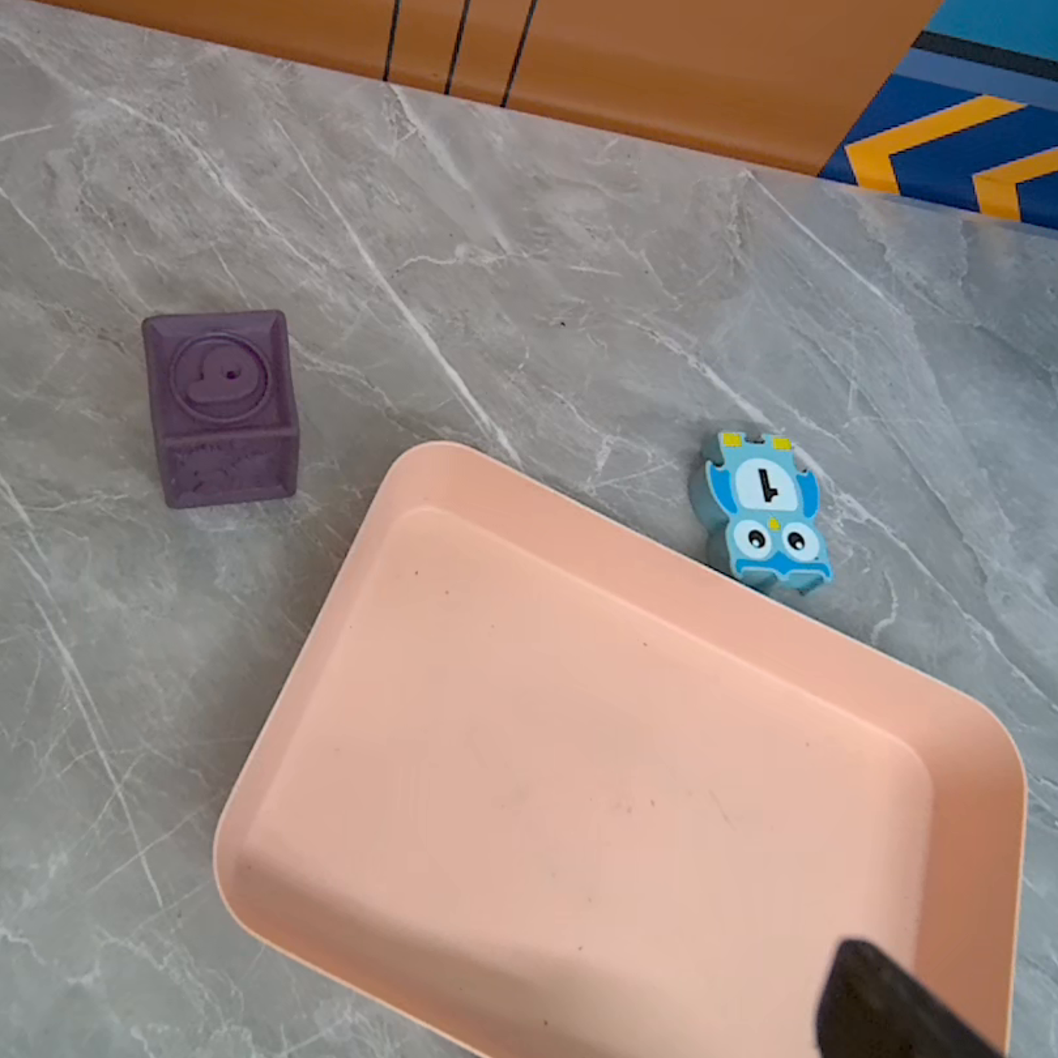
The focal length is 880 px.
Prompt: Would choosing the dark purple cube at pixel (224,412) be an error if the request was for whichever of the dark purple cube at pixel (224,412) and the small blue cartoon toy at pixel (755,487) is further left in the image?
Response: No

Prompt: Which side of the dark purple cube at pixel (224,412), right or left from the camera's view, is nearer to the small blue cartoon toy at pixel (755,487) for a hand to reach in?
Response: Right

